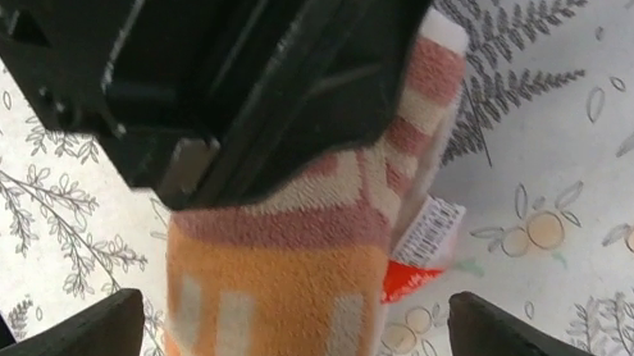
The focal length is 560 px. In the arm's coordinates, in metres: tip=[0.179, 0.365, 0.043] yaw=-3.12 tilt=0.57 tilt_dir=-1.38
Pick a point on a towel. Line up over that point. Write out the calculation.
Towel: pixel (274, 261)
Spot straight below the gripper: (293, 282)
Offset right in the picture ≈ -0.003 m
Offset up in the picture ≈ 0.012 m
Picture right, in the arm's axes = (cos(yaw), sin(yaw)) = (cos(-3.12), sin(-3.12)) = (-1.000, -0.022)
Picture up, in the arm's axes = (-sin(yaw), cos(yaw)) = (0.022, -1.000)
Move = offset right · picture right + offset up · picture up = -0.003 · (-1.000, -0.022) + 0.012 · (0.022, -1.000) = (0.003, -0.012) m
Target = tip + move = (0.179, 0.365) + (0.003, -0.012) = (0.182, 0.353) m
Length of the move = √(0.003² + (-0.012)²) = 0.012 m
Lined up before moving (within 0.02 m)? 0.012 < 0.02, so yes
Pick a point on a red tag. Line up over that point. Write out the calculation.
Red tag: pixel (402, 281)
Spot straight below the gripper: (293, 282)
Offset right in the picture ≈ 0.031 m
Offset up in the picture ≈ -0.008 m
Picture right, in the arm's axes = (cos(yaw), sin(yaw)) = (cos(-3.12), sin(-3.12)) = (-1.000, -0.022)
Picture up, in the arm's axes = (-sin(yaw), cos(yaw)) = (0.022, -1.000)
Move = offset right · picture right + offset up · picture up = 0.031 · (-1.000, -0.022) + (-0.008) · (0.022, -1.000) = (-0.031, 0.007) m
Target = tip + move = (0.179, 0.365) + (-0.031, 0.007) = (0.148, 0.372) m
Length of the move = √((-0.031)² + 0.007²) = 0.032 m
Lined up before moving (within 0.02 m)? 0.032 ≥ 0.02, so no
